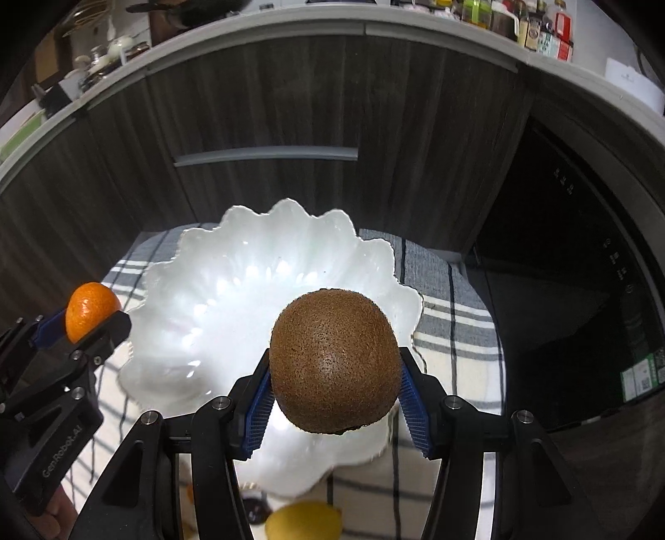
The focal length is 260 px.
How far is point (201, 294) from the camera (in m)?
0.27
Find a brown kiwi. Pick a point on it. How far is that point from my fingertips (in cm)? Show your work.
Where the fingertips would meet: at (338, 356), depth ≈ 12.9 cm
Brown kiwi: at (334, 359), depth ≈ 8.7 cm
Ahead = object depth - fingertip depth = 8.7 - 12.9 = -4.2 cm
Right of the fingertips ≈ -0.2 cm
Down from the fingertips ≈ -1.1 cm
Distance = √(ahead² + right² + down²) = √((-4.2)² + (-0.2)² + (-1.1)²) = 4.3 cm
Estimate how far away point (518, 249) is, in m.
0.52
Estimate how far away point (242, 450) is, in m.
0.06
